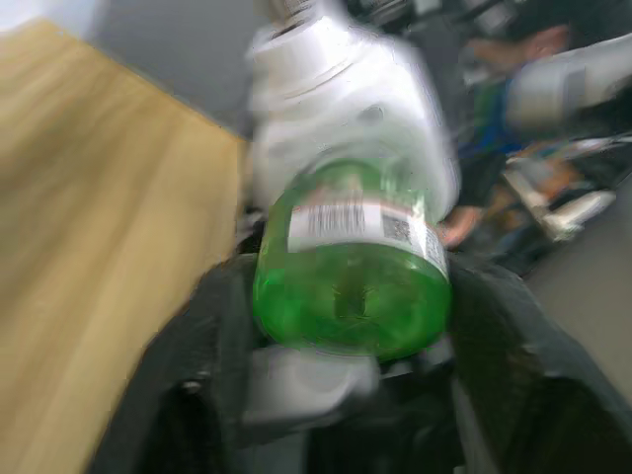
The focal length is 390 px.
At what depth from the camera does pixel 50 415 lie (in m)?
0.233

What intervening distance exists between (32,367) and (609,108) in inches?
15.52

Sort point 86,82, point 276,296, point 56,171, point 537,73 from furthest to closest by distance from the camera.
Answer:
point 86,82 → point 56,171 → point 537,73 → point 276,296

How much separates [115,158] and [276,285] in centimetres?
37.9

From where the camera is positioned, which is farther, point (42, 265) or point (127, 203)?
point (127, 203)

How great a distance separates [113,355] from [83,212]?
13.0 centimetres

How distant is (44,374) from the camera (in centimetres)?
24.3

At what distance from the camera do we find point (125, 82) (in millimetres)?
484

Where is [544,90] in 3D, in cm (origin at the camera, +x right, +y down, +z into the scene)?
(15.6, -9.7, 26.3)

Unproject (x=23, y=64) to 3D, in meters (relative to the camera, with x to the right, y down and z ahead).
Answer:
(-0.292, -0.169, 0.389)

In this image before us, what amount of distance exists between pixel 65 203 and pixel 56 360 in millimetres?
137

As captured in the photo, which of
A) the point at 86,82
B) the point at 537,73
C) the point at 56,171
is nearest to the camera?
the point at 537,73

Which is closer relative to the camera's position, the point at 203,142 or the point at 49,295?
the point at 49,295

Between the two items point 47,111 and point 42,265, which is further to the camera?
point 47,111

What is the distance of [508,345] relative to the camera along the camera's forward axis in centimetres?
6.4

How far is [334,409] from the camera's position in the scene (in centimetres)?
38.7

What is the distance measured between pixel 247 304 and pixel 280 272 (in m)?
0.012

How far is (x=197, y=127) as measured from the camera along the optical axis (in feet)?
1.716

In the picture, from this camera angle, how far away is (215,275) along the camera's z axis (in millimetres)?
85

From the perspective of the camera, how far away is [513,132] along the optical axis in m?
0.288

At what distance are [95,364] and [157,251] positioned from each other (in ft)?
0.384

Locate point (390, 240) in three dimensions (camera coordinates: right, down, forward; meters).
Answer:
(0.014, 0.001, 0.074)

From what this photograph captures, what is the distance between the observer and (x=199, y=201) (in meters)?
0.435
